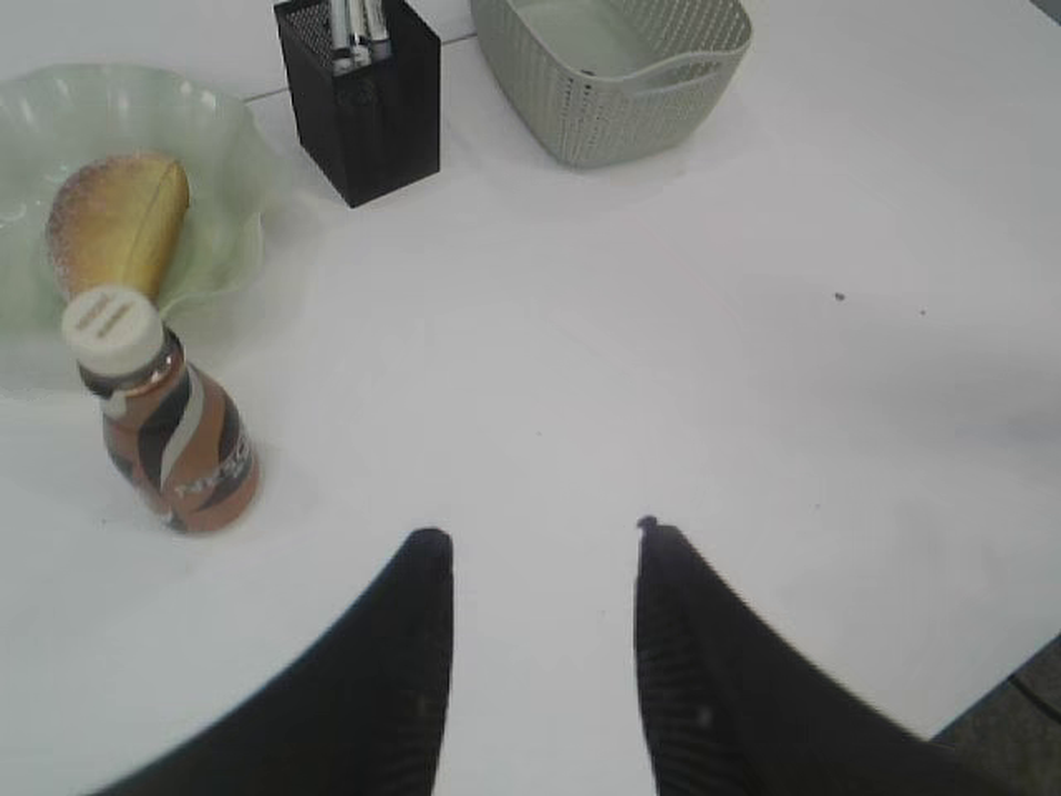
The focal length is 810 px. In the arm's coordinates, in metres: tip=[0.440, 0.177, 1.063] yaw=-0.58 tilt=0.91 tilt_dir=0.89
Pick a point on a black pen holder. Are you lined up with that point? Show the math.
Black pen holder: pixel (367, 120)
Going straight down, the gripper lands at: (454, 771)
Gap right in the picture ≈ -0.074 m
Gap up in the picture ≈ 0.345 m
Picture right, in the arm's axes = (cos(yaw), sin(yaw)) = (cos(-0.58), sin(-0.58)) = (0.836, -0.548)
Picture up, in the arm's axes = (-sin(yaw), cos(yaw)) = (0.548, 0.836)
Move = gap right × picture right + gap up × picture up = -0.074 × (0.836, -0.548) + 0.345 × (0.548, 0.836) = (0.127, 0.329) m
Target = tip + move = (0.440, 0.177) + (0.127, 0.329) = (0.567, 0.506) m
Distance to move = √(0.127² + 0.329²) = 0.353 m
Lined up (within 0.02 m)? 0.353 ≥ 0.02, so no
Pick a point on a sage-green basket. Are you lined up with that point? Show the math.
Sage-green basket: pixel (572, 73)
Going straight down, the gripper lands at: (454, 771)
Gap right in the picture ≈ 0.048 m
Gap up in the picture ≈ 0.378 m
Picture right, in the arm's axes = (cos(yaw), sin(yaw)) = (cos(-0.58), sin(-0.58)) = (0.836, -0.548)
Picture up, in the arm's axes = (-sin(yaw), cos(yaw)) = (0.548, 0.836)
Move = gap right × picture right + gap up × picture up = 0.048 × (0.836, -0.548) + 0.378 × (0.548, 0.836) = (0.247, 0.290) m
Target = tip + move = (0.440, 0.177) + (0.247, 0.290) = (0.687, 0.467) m
Distance to move = √(0.247² + 0.290²) = 0.381 m
Lined up (within 0.02 m)? 0.381 ≥ 0.02, so no
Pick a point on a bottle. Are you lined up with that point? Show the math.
Bottle: pixel (174, 435)
Going straight down, the gripper lands at: (454, 771)
Gap right in the picture ≈ -0.129 m
Gap up in the picture ≈ 0.118 m
Picture right, in the arm's axes = (cos(yaw), sin(yaw)) = (cos(-0.58), sin(-0.58)) = (0.836, -0.548)
Picture up, in the arm's axes = (-sin(yaw), cos(yaw)) = (0.548, 0.836)
Move = gap right × picture right + gap up × picture up = -0.129 × (0.836, -0.548) + 0.118 × (0.548, 0.836) = (-0.043, 0.169) m
Target = tip + move = (0.440, 0.177) + (-0.043, 0.169) = (0.397, 0.346) m
Distance to move = √((-0.043)² + 0.169²) = 0.174 m
Lined up (within 0.02 m)? 0.174 ≥ 0.02, so no
